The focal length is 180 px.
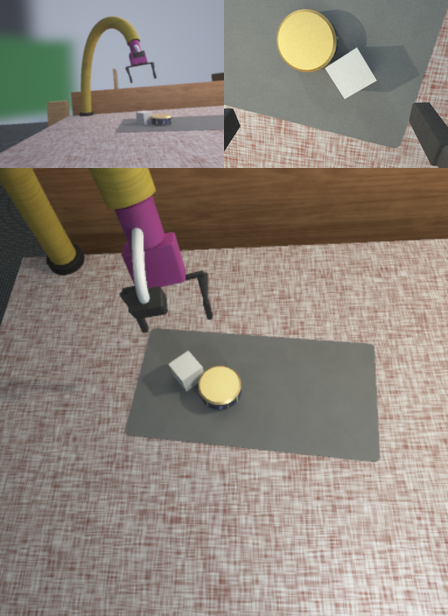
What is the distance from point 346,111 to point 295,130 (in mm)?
98

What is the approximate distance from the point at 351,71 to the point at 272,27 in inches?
5.78

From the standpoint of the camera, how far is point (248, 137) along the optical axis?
332 millimetres

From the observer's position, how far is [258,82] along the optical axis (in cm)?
30.4

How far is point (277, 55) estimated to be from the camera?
0.953 feet

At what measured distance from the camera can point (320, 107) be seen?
0.988ft

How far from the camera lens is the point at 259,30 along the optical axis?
0.934 feet

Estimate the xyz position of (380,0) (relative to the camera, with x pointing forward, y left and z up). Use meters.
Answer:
(0.255, -0.063, 0.119)

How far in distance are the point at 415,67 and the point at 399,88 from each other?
4.0cm

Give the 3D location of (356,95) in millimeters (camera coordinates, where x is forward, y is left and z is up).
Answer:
(290, -34, -19)

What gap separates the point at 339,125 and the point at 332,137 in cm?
2.6

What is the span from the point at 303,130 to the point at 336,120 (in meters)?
0.063

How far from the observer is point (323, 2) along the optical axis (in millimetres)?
265

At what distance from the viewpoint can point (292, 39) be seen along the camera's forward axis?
0.246 meters

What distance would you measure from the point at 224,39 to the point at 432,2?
1.052 feet

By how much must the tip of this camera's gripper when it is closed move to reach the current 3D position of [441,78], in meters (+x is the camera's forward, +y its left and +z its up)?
(0.168, -0.166, 0.026)

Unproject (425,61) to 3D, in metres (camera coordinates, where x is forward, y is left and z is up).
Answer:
(0.266, -0.132, 0.033)

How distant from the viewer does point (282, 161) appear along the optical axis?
0.335m

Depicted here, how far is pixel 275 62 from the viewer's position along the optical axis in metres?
0.293
